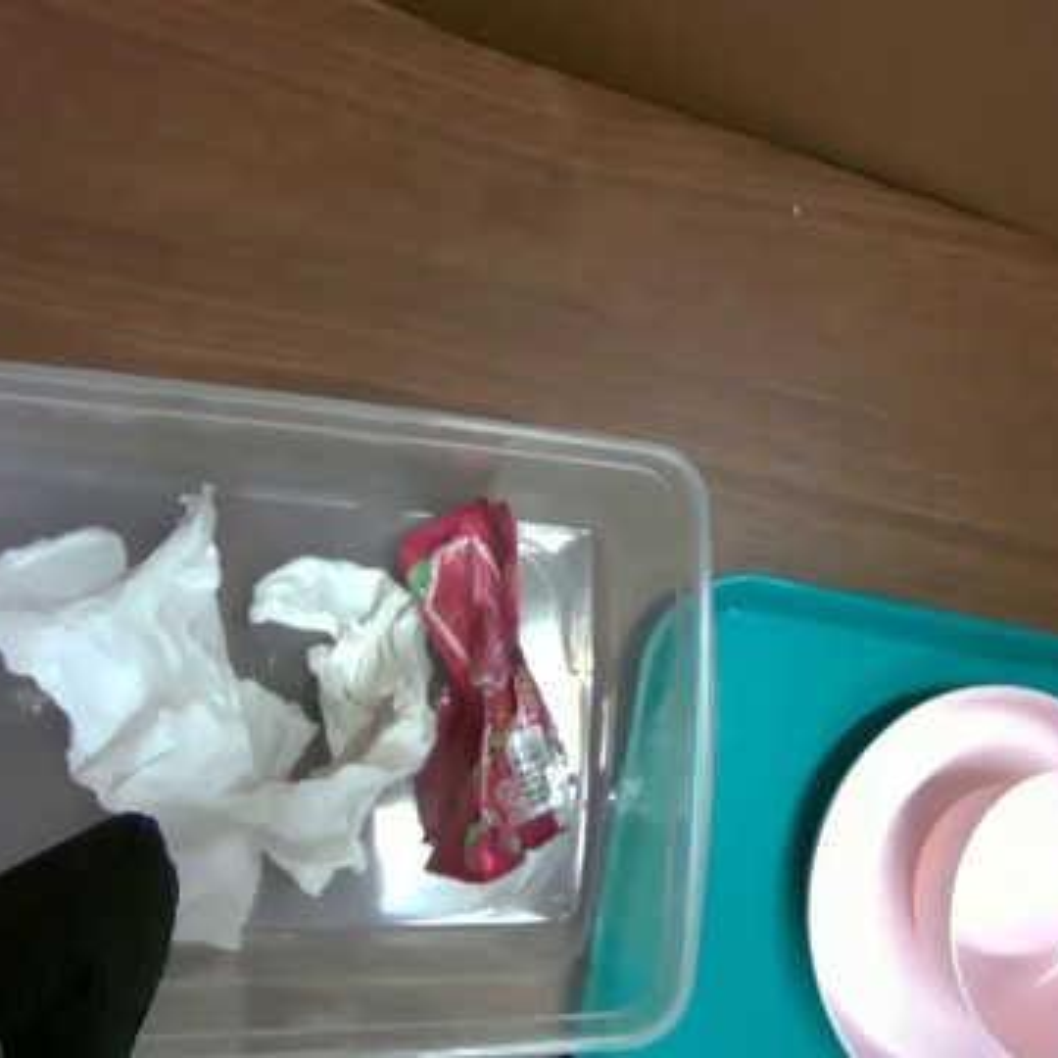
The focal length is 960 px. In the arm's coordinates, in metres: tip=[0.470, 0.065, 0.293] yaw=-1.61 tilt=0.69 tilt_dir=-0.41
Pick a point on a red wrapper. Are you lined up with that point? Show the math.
Red wrapper: pixel (495, 774)
Spot straight below the gripper: (425, 747)
Offset right in the picture ~ 0.025 m
Offset up in the picture ~ -0.010 m
Picture right, in the arm's axes = (cos(yaw), sin(yaw)) = (cos(-1.61), sin(-1.61)) = (-0.039, -0.999)
Picture up, in the arm's axes = (-sin(yaw), cos(yaw)) = (0.999, -0.039)
Move = offset right * picture right + offset up * picture up = 0.025 * (-0.039, -0.999) + (-0.010) * (0.999, -0.039) = (-0.011, -0.025) m
Goal = tip + move = (0.470, 0.065) + (-0.011, -0.025) = (0.459, 0.040) m
Distance to move = sqrt((-0.011)**2 + (-0.025)**2) = 0.027 m
Lined up (within 0.02 m)? 0.027 >= 0.02, so no
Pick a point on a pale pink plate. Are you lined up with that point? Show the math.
Pale pink plate: pixel (985, 736)
Spot straight below the gripper: (425, 747)
Offset right in the picture ~ 0.248 m
Offset up in the picture ~ 0.002 m
Picture right, in the arm's axes = (cos(yaw), sin(yaw)) = (cos(-1.61), sin(-1.61)) = (-0.039, -0.999)
Picture up, in the arm's axes = (-sin(yaw), cos(yaw)) = (0.999, -0.039)
Move = offset right * picture right + offset up * picture up = 0.248 * (-0.039, -0.999) + 0.002 * (0.999, -0.039) = (-0.008, -0.248) m
Goal = tip + move = (0.470, 0.065) + (-0.008, -0.248) = (0.462, -0.183) m
Distance to move = sqrt((-0.008)**2 + (-0.248)**2) = 0.248 m
Lined up (within 0.02 m)? 0.248 >= 0.02, so no
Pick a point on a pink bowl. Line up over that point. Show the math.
Pink bowl: pixel (1056, 812)
Spot straight below the gripper: (425, 747)
Offset right in the picture ~ 0.262 m
Offset up in the picture ~ -0.029 m
Picture right, in the arm's axes = (cos(yaw), sin(yaw)) = (cos(-1.61), sin(-1.61)) = (-0.039, -0.999)
Picture up, in the arm's axes = (-sin(yaw), cos(yaw)) = (0.999, -0.039)
Move = offset right * picture right + offset up * picture up = 0.262 * (-0.039, -0.999) + (-0.029) * (0.999, -0.039) = (-0.039, -0.261) m
Goal = tip + move = (0.470, 0.065) + (-0.039, -0.261) = (0.431, -0.196) m
Distance to move = sqrt((-0.039)**2 + (-0.261)**2) = 0.264 m
Lined up to begin with (within 0.02 m)? 0.264 >= 0.02, so no
